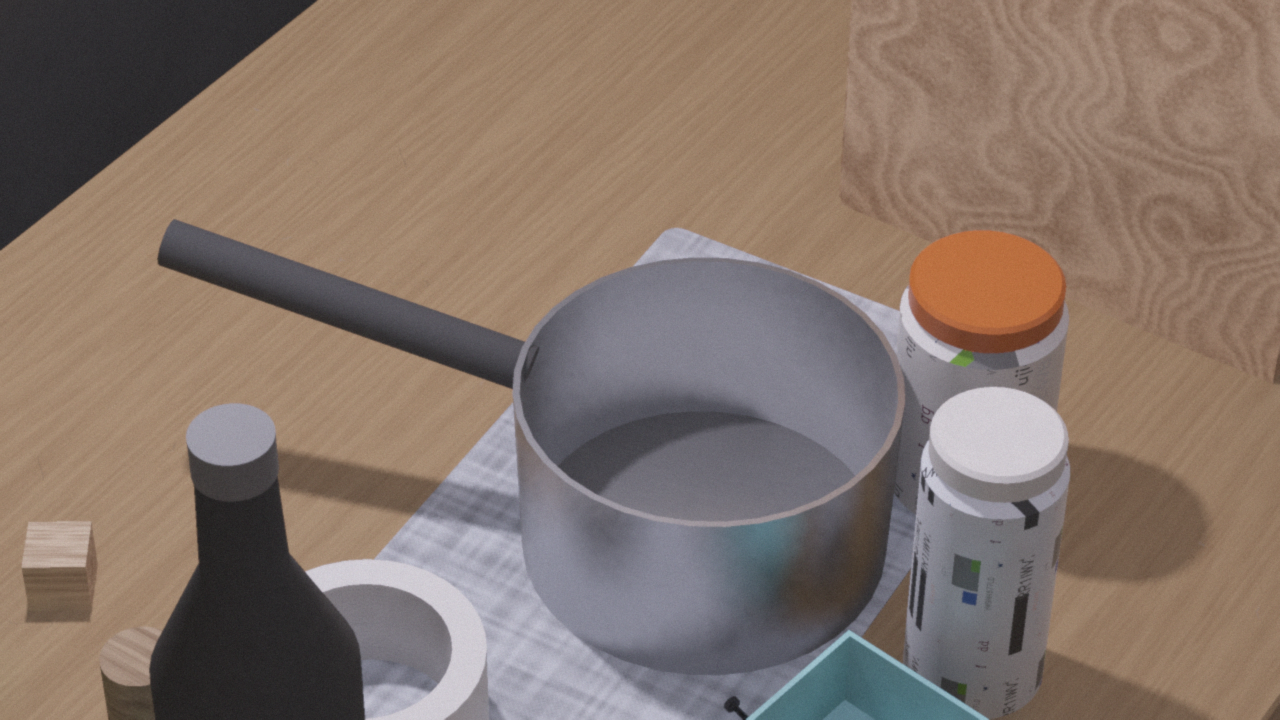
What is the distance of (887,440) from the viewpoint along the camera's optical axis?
1.405m

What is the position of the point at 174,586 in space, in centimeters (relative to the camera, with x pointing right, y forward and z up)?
(-20.7, 147.1, -10.1)

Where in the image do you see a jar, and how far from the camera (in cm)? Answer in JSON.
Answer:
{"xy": [987, 547], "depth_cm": 133.8}

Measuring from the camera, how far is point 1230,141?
4.924 feet

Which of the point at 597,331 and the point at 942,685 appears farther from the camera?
the point at 597,331

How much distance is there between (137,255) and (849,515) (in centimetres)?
42.9

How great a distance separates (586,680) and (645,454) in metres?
0.138

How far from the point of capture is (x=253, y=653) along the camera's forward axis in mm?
1149

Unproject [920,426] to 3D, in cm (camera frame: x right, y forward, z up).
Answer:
(12.4, 146.2, -2.9)

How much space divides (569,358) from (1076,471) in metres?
0.243

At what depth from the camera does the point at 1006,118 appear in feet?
5.151

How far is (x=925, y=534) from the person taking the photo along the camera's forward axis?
4.455ft

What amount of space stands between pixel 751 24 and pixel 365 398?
1.148 feet

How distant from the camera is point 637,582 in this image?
4.594 ft

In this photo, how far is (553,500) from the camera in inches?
55.26

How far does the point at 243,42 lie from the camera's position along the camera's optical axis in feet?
6.280

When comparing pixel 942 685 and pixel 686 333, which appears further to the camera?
pixel 686 333

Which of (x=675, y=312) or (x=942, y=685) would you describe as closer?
(x=942, y=685)
